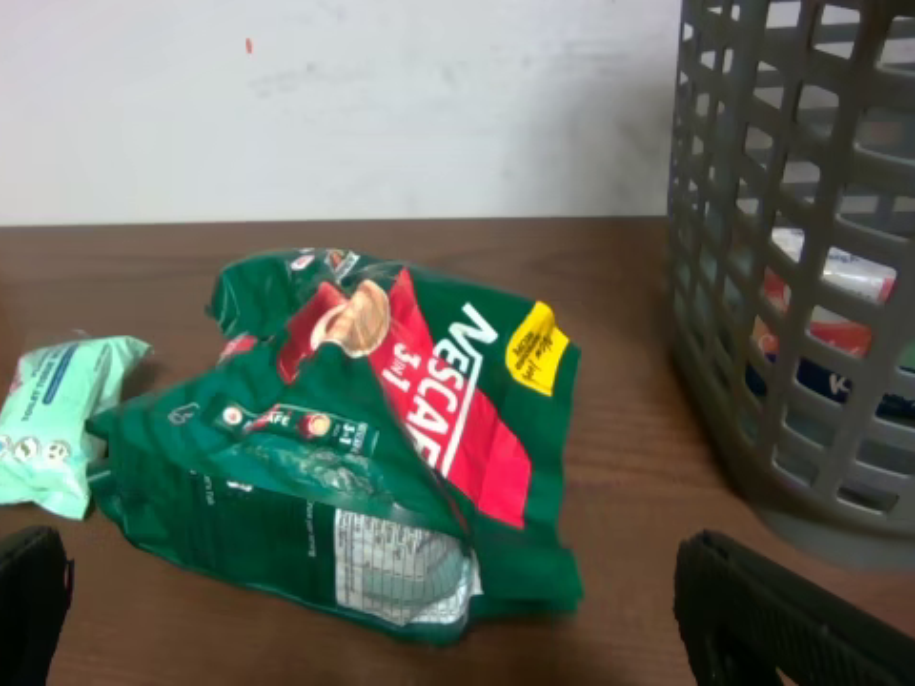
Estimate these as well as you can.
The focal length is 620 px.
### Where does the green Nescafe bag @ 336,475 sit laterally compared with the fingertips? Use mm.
left by 13 millimeters

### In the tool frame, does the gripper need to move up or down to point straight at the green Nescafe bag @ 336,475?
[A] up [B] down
B

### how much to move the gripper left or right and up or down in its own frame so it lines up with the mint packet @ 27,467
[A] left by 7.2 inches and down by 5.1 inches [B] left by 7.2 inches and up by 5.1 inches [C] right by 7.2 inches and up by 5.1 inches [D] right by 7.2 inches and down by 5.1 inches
A

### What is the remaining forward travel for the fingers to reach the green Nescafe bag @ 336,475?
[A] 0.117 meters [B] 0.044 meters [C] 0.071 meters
A

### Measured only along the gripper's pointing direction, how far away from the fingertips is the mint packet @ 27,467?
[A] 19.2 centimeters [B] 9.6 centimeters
A

